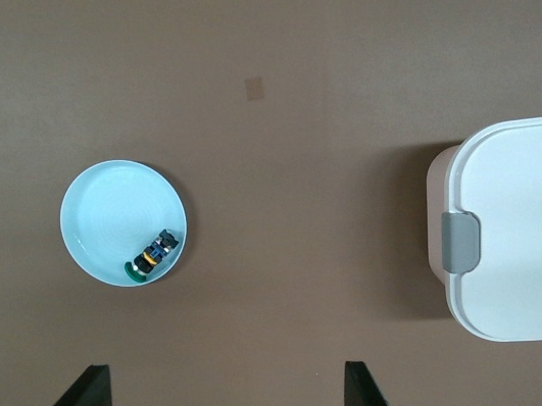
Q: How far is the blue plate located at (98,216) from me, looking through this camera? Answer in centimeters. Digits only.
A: 57.1
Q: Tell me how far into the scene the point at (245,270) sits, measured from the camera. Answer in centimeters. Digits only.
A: 58.3
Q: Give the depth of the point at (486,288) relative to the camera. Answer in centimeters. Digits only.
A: 42.7
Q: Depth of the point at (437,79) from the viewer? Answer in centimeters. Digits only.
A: 54.5
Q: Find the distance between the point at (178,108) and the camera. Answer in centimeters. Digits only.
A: 55.4
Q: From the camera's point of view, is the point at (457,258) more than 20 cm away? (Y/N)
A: Y.
